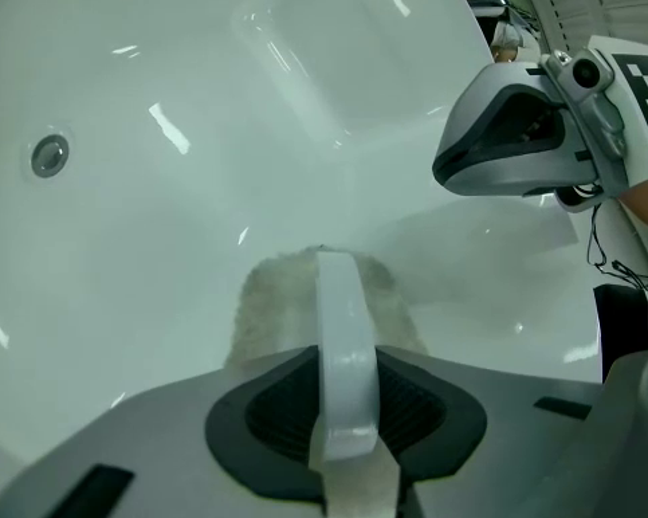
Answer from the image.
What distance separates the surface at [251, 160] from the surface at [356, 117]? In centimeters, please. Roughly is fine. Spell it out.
twenty-nine centimetres
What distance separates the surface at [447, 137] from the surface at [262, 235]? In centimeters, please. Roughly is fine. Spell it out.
thirty-five centimetres
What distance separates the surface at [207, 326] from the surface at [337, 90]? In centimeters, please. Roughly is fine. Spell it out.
fifty-eight centimetres
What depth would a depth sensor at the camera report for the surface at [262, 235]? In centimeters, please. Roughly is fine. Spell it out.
thirty-eight centimetres
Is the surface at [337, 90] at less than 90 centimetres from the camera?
yes
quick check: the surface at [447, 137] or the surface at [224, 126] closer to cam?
the surface at [447, 137]
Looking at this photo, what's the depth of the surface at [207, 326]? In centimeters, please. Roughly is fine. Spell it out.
thirty-one centimetres
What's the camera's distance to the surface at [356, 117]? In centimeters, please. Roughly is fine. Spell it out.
forty-four centimetres
